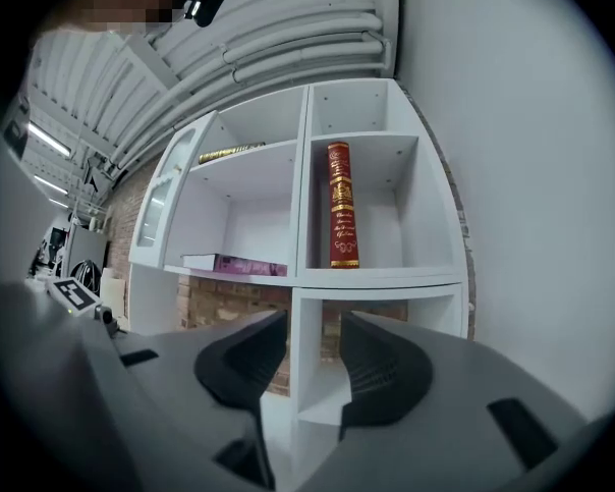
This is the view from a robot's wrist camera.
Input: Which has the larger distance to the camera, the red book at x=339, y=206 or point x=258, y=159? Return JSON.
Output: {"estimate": "point x=258, y=159"}
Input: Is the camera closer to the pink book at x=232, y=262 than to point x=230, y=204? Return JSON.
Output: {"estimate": true}
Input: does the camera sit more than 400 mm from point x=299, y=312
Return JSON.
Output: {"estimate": false}
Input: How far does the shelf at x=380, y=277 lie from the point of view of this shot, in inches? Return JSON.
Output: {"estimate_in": 8.9}
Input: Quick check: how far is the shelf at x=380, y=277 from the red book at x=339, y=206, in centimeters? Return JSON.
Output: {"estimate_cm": 13.9}
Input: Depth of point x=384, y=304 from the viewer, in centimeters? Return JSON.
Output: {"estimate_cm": 46.9}
